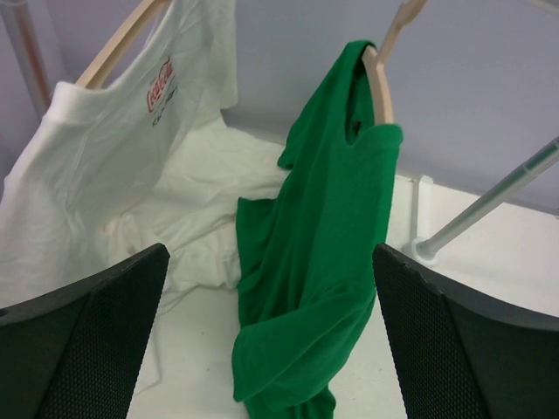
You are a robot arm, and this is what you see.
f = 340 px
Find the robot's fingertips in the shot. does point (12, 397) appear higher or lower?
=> lower
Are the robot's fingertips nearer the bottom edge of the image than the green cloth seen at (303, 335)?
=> no
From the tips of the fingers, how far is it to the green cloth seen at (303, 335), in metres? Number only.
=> 0.094
